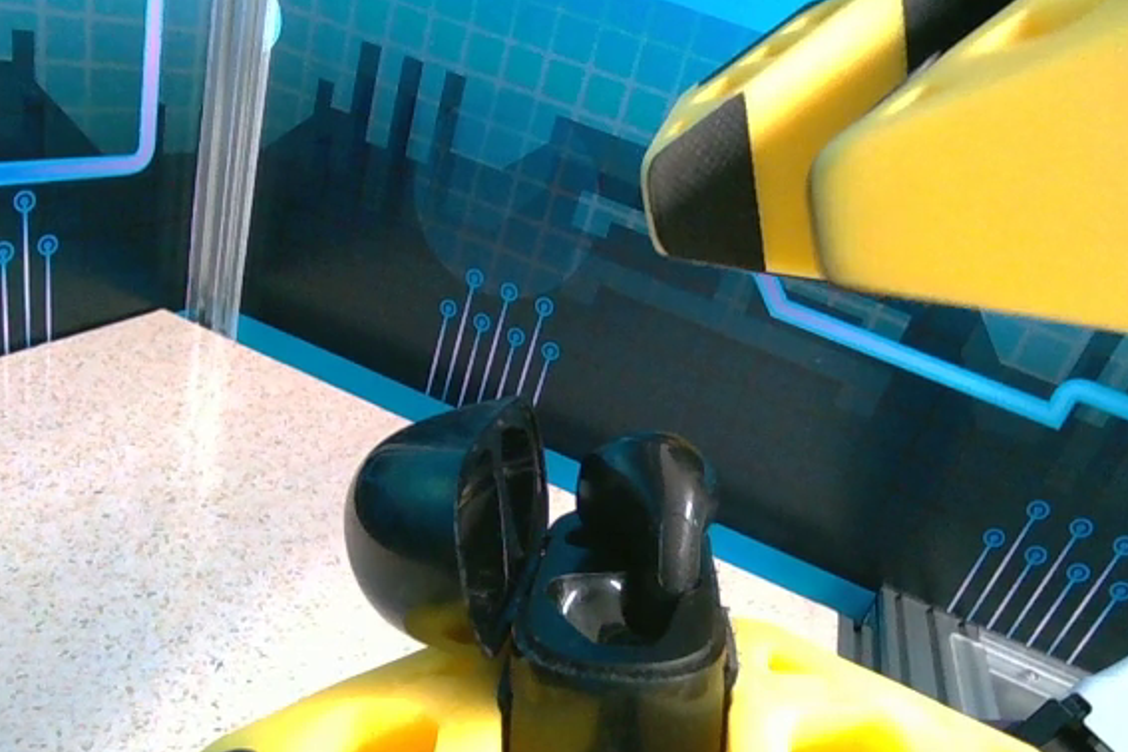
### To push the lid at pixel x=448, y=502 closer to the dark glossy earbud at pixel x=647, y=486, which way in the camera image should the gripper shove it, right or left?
right

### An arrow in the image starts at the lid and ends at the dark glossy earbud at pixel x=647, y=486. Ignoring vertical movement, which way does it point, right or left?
right

